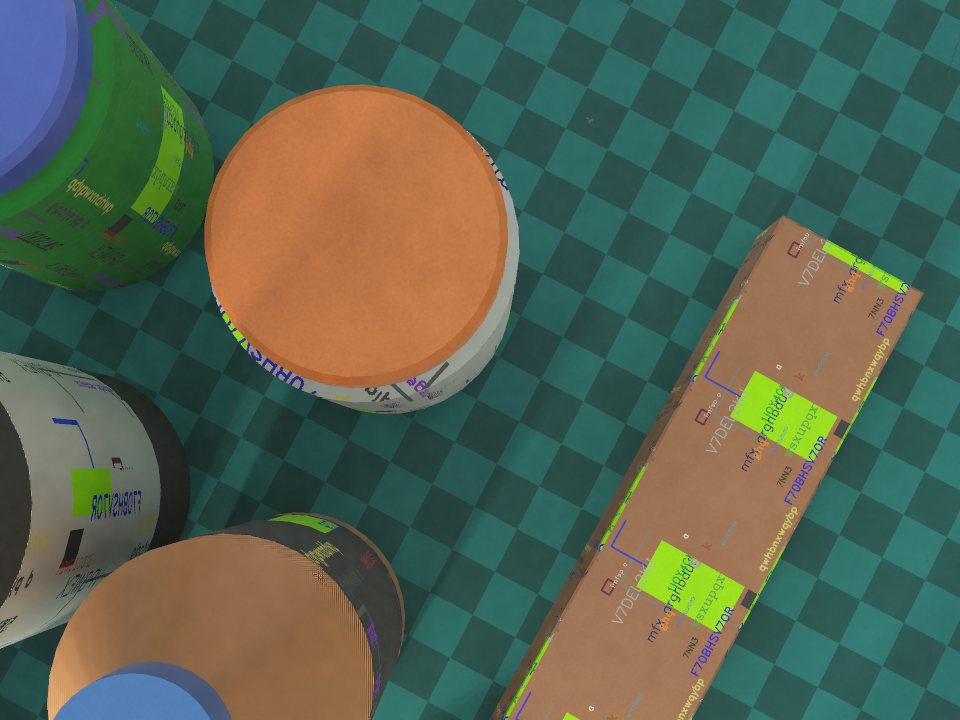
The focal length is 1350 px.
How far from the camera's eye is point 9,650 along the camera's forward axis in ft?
1.383

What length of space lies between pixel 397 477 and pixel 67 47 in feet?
0.593

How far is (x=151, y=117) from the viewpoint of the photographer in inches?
13.64

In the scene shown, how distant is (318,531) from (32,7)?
152 mm

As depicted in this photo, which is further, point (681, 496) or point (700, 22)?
point (700, 22)

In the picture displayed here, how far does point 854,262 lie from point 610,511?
0.103m

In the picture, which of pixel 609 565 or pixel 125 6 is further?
pixel 125 6

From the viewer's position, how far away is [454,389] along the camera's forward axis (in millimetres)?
398

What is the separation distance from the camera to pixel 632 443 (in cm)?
42.6

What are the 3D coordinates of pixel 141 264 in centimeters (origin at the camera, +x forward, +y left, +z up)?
(40.6, 10.2, 2.9)

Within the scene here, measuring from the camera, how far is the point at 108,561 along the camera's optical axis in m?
0.345

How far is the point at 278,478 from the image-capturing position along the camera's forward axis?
425 mm

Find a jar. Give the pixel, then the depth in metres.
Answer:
(363, 248), 0.315 metres

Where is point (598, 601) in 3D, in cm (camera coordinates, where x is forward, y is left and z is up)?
(38.5, -3.4, -6.9)

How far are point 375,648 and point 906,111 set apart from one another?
249mm

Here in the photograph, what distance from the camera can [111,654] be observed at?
0.254 meters

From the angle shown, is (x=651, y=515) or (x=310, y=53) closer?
(x=651, y=515)

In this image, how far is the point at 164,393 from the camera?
1.402 feet
